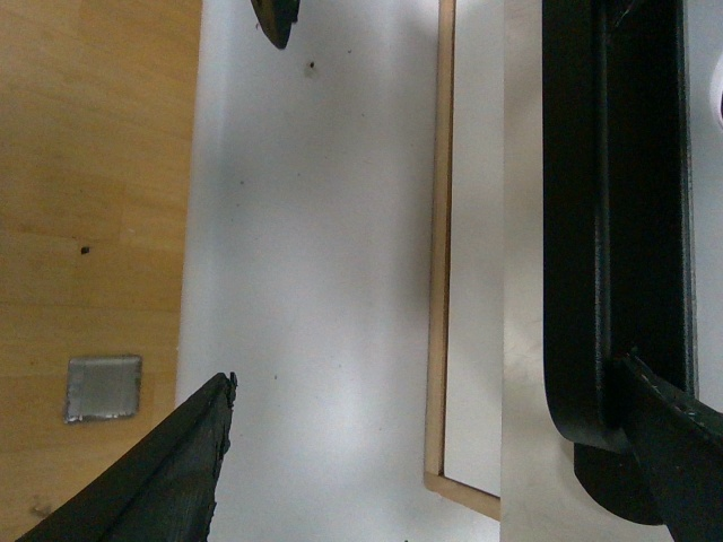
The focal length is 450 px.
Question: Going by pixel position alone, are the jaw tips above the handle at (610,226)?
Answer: no

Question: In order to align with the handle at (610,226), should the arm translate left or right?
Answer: right

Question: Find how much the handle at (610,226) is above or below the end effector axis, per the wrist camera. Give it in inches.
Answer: 1.3 inches up

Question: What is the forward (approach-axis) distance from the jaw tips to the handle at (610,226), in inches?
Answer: 0.4 inches

